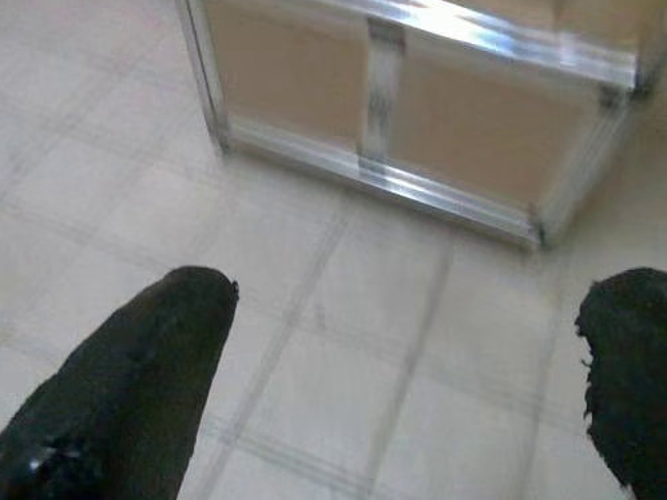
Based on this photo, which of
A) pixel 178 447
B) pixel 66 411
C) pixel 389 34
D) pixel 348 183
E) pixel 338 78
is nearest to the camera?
pixel 66 411

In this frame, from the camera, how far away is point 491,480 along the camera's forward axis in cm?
73.4

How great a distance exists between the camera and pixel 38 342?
855 millimetres

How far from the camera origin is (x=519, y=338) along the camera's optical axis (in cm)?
83.6

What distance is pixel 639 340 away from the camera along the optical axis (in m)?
0.08

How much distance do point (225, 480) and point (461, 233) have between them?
1.768 ft

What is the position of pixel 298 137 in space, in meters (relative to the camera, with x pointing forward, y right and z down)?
(0.976, -0.063, -0.204)

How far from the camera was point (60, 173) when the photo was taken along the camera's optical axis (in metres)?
1.03

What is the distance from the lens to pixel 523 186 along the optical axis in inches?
33.46

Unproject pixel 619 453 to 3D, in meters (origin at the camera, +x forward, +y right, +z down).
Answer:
(0.084, 0.046, 0.033)

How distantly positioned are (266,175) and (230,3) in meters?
0.32

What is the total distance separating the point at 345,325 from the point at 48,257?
20.34 inches

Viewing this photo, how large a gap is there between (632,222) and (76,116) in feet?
3.58

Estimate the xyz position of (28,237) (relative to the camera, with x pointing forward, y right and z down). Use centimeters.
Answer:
(96.0, -52.5, -2.2)

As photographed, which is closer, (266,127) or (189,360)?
(189,360)

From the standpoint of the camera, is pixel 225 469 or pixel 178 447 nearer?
pixel 178 447

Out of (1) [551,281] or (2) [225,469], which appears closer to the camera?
(2) [225,469]

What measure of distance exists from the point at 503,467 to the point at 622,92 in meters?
0.52

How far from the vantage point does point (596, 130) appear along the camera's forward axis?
70.2 cm

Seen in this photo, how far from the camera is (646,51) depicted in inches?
23.31

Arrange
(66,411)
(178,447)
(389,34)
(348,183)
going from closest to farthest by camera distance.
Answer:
1. (66,411)
2. (178,447)
3. (389,34)
4. (348,183)

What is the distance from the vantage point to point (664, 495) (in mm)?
75

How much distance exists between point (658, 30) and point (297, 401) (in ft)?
2.19
